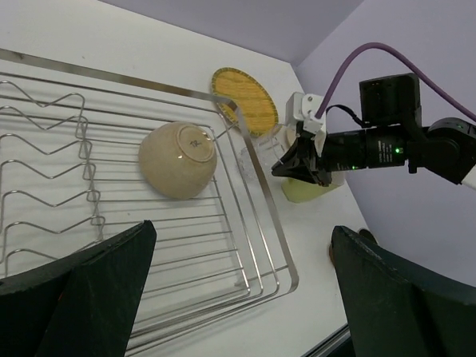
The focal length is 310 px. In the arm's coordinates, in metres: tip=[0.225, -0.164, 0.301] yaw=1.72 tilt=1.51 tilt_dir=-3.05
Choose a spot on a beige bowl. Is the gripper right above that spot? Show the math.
Beige bowl: at (176, 153)
Spot straight below the gripper: (87, 328)
Gap right in the image: about 0.031 m
Gap up in the image: about 0.211 m
Image right, in the arm's axes = (cos(yaw), sin(yaw)) = (cos(1.72), sin(1.72)) = (-0.149, 0.989)
Image up, in the arm's axes = (-sin(yaw), cos(yaw)) = (-0.989, -0.149)
Move = gap right * image right + gap up * image up = 0.031 * (-0.149, 0.989) + 0.211 * (-0.989, -0.149) = (-0.213, -0.001) m
Goal = tip + move = (0.225, -0.164) + (-0.213, -0.001) = (0.012, -0.165) m
Distance to move = sqrt((-0.213)^2 + (-0.001)^2) = 0.213 m
Lined up (within 0.02 m)? 0.213 >= 0.02, so no
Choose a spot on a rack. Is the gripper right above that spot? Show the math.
Rack: at (75, 123)
Spot straight below the gripper: (87, 328)
Gap right in the image: about -0.094 m
Gap up in the image: about 0.256 m
Image right, in the arm's axes = (cos(yaw), sin(yaw)) = (cos(1.72), sin(1.72)) = (-0.149, 0.989)
Image up, in the arm's axes = (-sin(yaw), cos(yaw)) = (-0.989, -0.149)
Move = gap right * image right + gap up * image up = -0.094 * (-0.149, 0.989) + 0.256 * (-0.989, -0.149) = (-0.239, -0.131) m
Goal = tip + move = (0.225, -0.164) + (-0.239, -0.131) = (-0.014, -0.295) m
Distance to move = sqrt((-0.239)^2 + (-0.131)^2) = 0.273 m
Lined up (within 0.02 m)? 0.273 >= 0.02, so no
